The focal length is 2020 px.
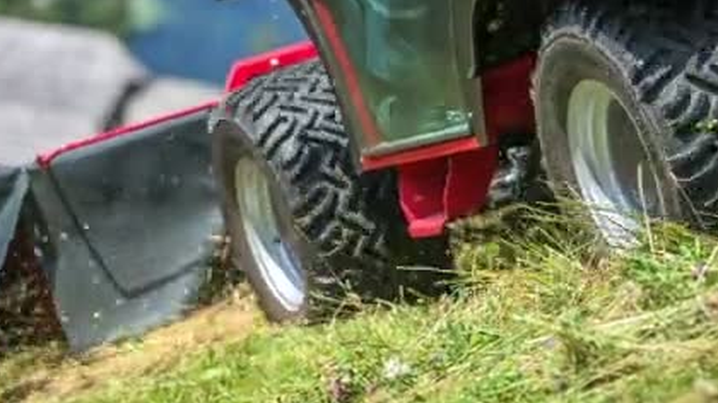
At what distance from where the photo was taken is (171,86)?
69.9m

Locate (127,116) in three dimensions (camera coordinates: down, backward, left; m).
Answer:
(-2.81, -66.83, 7.68)

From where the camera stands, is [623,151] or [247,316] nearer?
[623,151]

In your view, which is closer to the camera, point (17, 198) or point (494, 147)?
point (494, 147)

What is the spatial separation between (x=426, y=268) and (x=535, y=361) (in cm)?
211

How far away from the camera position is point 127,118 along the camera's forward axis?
66709 mm

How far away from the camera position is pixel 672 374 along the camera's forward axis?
14.7ft

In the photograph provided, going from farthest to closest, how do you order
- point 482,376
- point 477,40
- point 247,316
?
point 247,316 → point 477,40 → point 482,376

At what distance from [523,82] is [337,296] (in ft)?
4.94

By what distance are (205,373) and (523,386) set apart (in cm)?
242

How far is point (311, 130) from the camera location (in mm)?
7823

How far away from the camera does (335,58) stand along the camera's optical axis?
754 cm

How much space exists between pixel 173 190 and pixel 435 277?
2239mm

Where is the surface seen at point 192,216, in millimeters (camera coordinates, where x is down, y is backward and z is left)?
(69, -9545, 788)

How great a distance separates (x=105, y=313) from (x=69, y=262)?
30cm

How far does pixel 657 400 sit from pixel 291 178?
11.8 feet

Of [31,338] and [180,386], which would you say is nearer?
[180,386]

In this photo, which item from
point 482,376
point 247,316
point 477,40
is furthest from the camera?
point 247,316

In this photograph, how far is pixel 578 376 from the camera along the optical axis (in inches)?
184

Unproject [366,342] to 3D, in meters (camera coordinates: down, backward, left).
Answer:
(0.42, -6.07, -0.02)

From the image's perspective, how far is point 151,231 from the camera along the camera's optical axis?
951 cm

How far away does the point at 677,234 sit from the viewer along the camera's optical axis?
213 inches

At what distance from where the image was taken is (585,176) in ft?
20.0
